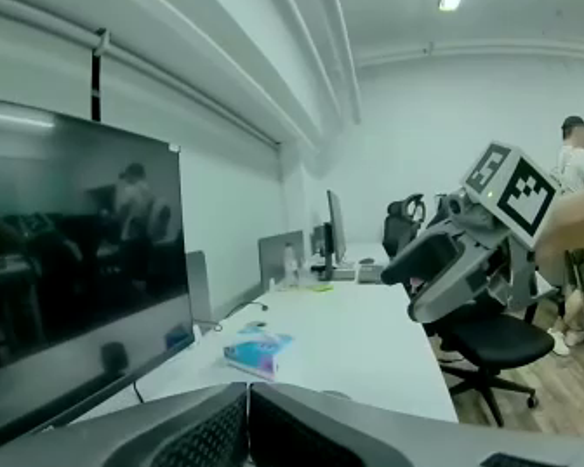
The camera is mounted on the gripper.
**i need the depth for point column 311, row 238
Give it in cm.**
231.1 cm.

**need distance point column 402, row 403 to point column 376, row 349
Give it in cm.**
19.5 cm.

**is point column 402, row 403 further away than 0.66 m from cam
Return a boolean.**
False

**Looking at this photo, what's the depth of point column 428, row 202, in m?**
2.746 m.

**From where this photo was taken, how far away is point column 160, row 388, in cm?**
42.1 cm.

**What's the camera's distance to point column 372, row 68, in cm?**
280.1 cm.

